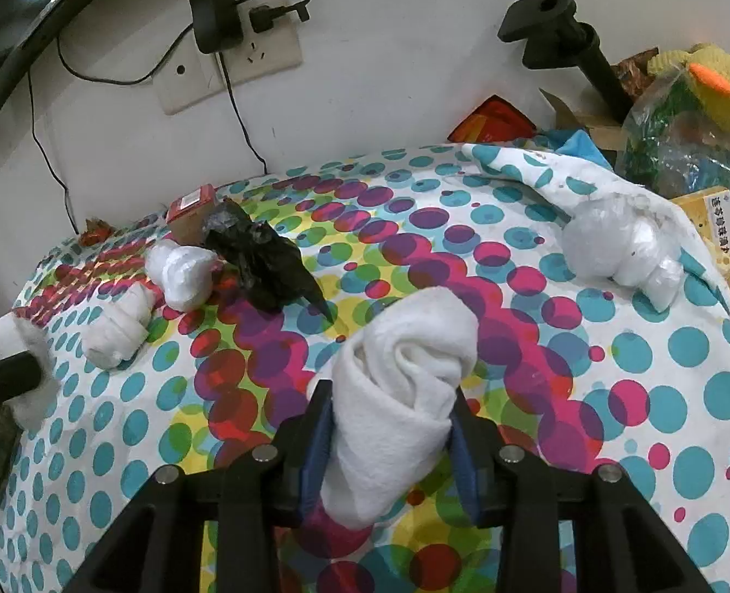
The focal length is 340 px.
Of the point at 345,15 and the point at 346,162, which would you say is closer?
the point at 345,15

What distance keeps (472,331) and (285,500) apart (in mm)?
72

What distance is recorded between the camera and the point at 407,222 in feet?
0.769

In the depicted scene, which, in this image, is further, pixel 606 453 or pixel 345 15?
pixel 345 15

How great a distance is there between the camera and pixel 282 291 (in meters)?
0.194

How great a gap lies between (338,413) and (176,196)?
1.339 ft

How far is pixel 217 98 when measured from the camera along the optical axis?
0.291 meters

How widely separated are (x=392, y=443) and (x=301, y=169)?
32.0 centimetres

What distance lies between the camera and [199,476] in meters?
0.071

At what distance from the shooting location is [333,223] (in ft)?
0.838

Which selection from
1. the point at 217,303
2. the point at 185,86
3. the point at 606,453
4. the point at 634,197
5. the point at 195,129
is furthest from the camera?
the point at 195,129

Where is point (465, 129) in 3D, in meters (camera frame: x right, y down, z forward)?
(0.102, -0.174, 0.307)

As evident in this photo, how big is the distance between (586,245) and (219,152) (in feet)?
1.225

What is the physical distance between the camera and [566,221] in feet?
0.657

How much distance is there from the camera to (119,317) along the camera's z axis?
191 millimetres

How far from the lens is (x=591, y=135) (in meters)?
0.236

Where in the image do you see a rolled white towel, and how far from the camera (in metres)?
(408, 391), 0.091 metres

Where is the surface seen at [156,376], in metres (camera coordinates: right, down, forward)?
(-0.137, 0.051, 0.184)
